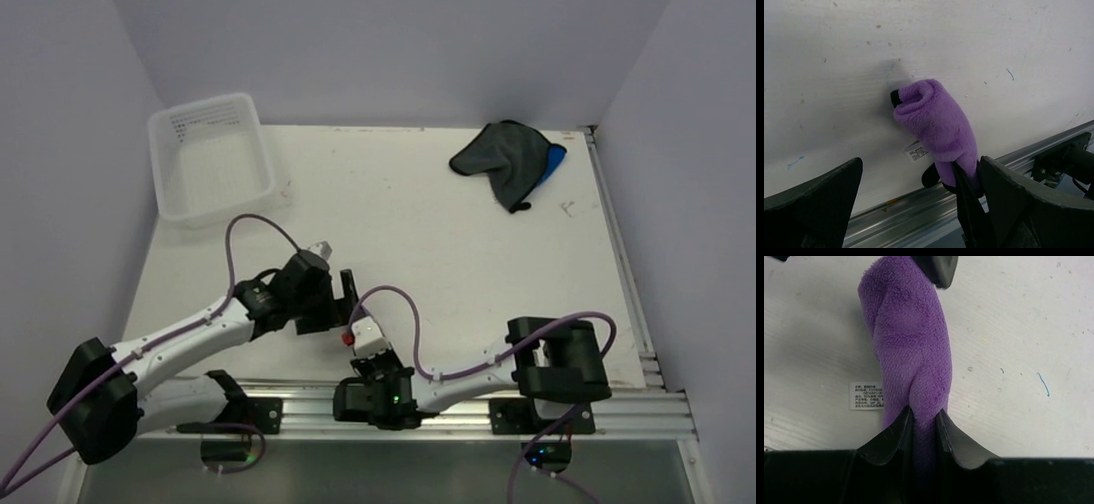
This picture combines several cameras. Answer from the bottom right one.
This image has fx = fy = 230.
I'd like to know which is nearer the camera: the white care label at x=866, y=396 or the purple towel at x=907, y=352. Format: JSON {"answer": "purple towel"}
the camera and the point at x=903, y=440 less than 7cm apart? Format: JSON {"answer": false}
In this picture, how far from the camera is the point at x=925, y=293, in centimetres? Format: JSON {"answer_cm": 13.5}
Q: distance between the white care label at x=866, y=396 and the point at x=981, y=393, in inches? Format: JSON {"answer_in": 3.7}
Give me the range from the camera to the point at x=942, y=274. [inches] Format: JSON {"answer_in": 3.0}
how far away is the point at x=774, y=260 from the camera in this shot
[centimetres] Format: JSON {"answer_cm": 17.2}
